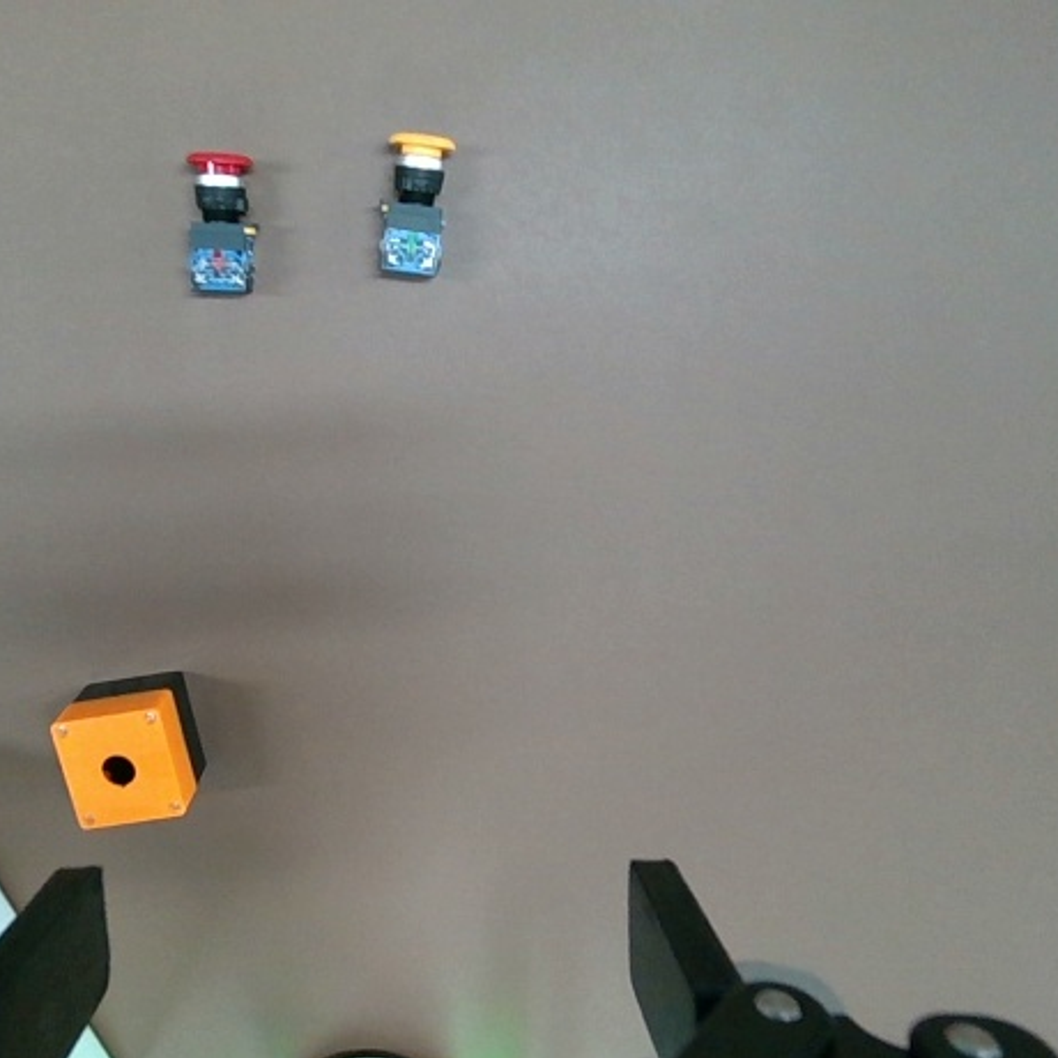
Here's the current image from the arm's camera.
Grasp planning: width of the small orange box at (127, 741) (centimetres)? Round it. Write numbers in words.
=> Nine centimetres
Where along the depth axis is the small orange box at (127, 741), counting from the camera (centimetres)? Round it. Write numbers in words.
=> Fifty-seven centimetres
